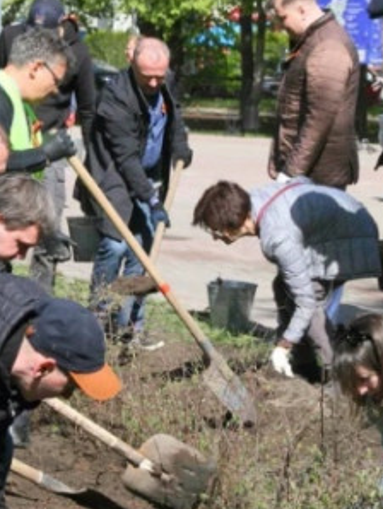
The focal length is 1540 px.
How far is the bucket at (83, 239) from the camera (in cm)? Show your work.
Edges: (81, 216), (87, 262)
Real size: about 26.9 cm
Size in the image = sqrt((87 - 81)^2 + (262 - 216)^2) = 46 px
Depth = focal length * real size / size in the image = 1540 * 26.9 / 46 = 900.6 cm
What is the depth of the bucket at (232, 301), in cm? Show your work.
Edges: (232, 279), (232, 332)
Real size: about 30.5 cm
Size in the image = 332 - 279 = 53 px
Depth = focal length * real size / size in the image = 1540 * 30.5 / 53 = 886.2 cm
